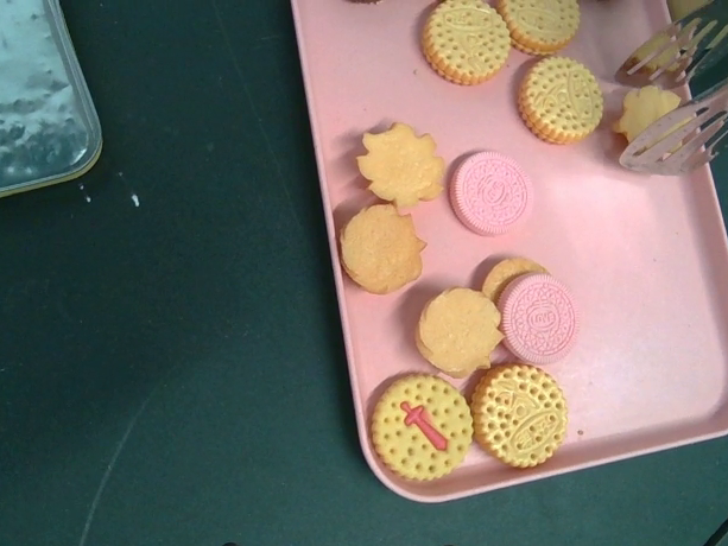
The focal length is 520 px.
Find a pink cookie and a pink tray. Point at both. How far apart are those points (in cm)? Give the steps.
Pink cookie: at (493, 186), depth ≈ 26.3 cm
Pink tray: at (657, 376), depth ≈ 27.1 cm
Difference across the image ≈ 13.3 cm
Depth difference = 27.1 - 26.3 = 0.8 cm
Total distance = √(difference across the image² + depth difference²) = √(13.3² + 0.8²) = 13.3 cm
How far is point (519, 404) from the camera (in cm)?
24.3
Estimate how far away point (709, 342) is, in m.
0.28
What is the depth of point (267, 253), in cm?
24.6
